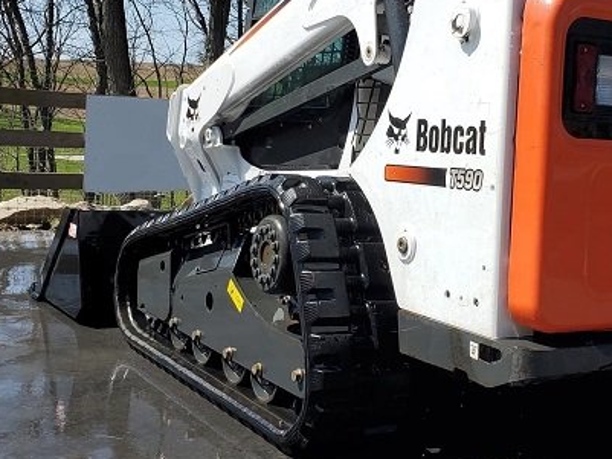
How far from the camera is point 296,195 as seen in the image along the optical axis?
3811 millimetres

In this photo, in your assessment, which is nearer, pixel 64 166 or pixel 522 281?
pixel 522 281

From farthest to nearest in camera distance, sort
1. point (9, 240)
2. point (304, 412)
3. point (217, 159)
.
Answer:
point (9, 240) → point (217, 159) → point (304, 412)

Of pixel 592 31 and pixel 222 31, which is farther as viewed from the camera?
pixel 222 31

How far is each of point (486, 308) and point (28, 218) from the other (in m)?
9.04

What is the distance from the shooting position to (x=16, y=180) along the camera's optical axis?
1116cm

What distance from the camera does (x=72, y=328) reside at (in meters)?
6.37

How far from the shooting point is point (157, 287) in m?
5.52

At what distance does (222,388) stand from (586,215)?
217 cm

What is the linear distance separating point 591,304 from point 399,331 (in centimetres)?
75

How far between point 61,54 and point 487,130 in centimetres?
2159

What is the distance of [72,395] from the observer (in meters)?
4.86

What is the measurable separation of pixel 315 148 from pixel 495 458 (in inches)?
64.1

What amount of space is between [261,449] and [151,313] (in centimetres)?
173

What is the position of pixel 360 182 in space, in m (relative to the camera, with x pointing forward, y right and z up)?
(3.85, 0.22, 0.19)

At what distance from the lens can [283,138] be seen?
16.4 feet

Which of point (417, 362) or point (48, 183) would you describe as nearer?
point (417, 362)

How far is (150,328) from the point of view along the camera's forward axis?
19.0 ft

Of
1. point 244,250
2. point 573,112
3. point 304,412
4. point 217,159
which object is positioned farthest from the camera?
point 217,159

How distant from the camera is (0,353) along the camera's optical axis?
18.6 ft

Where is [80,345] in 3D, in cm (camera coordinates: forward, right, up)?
(592, -130, -66)

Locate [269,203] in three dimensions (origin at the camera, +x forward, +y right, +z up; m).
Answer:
(4.21, -0.15, 0.11)

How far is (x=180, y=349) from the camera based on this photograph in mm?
5321
